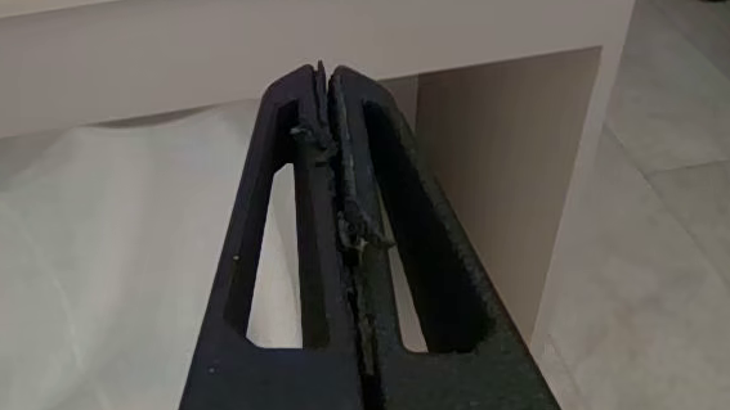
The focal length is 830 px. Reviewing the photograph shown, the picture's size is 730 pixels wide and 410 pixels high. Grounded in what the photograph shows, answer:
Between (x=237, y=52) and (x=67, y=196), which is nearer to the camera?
(x=237, y=52)

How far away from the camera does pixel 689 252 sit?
146.8 cm

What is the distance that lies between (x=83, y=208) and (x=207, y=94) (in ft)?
0.70

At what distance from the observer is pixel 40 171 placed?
0.64m

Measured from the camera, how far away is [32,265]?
688 mm

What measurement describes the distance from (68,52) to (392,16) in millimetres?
195

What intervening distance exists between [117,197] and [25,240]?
0.09 m

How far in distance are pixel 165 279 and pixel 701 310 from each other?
968mm

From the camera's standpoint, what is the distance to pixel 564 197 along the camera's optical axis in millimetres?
677

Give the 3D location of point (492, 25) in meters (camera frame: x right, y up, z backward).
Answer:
(0.078, 0.115, -0.536)

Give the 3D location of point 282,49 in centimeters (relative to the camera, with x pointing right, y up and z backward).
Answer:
(-5.2, 9.6, -50.4)

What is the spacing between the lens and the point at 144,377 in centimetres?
76.4

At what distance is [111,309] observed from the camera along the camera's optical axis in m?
0.71

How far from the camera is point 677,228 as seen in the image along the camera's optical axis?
1.50 metres

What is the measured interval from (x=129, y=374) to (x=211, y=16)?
41.0 centimetres

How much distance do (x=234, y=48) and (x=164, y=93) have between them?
2.13 inches

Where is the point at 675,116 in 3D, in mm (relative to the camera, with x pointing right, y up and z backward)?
(590, 176, -1691)

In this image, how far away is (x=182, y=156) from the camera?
25.89 inches

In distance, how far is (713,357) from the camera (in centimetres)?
133.6
